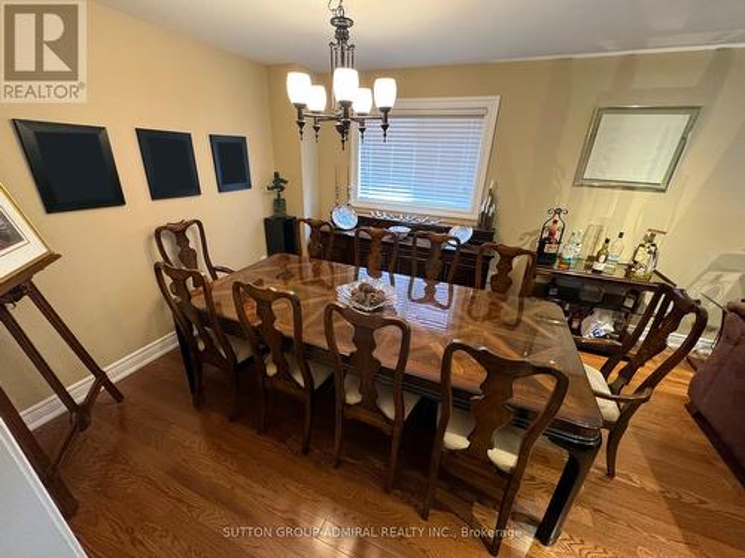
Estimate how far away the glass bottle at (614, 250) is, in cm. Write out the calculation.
Edges: (618, 231), (612, 273)
Real size ≈ 37.3 cm
Size in the image = √((618 - 612)² + (273 - 231)²) = 42 px
Focal length ≈ 300 px
Depth = focal length × real size / size in the image = 300 × 37.3 / 42 = 266.4 cm
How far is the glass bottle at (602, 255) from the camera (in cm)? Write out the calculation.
Edges: (608, 237), (596, 272)
Real size ≈ 31.2 cm
Size in the image = √((608 - 596)² + (272 - 237)²) = 37 px
Depth = focal length × real size / size in the image = 300 × 31.2 / 37 = 253.0 cm
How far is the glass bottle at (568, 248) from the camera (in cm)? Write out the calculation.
Edges: (574, 230), (567, 269)
Real size ≈ 34.1 cm
Size in the image = √((574 - 567)² + (269 - 230)²) = 40 px
Depth = focal length × real size / size in the image = 300 × 34.1 / 40 = 255.8 cm
